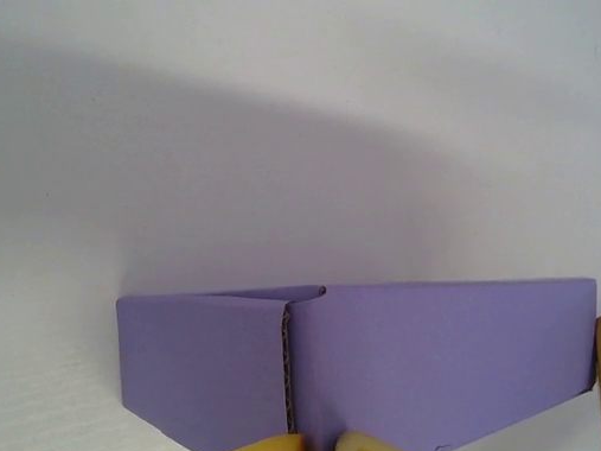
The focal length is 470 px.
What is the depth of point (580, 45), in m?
0.379
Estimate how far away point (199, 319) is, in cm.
11.4
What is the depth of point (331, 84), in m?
0.215
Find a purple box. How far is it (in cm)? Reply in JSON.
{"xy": [428, 367], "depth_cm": 11.0}
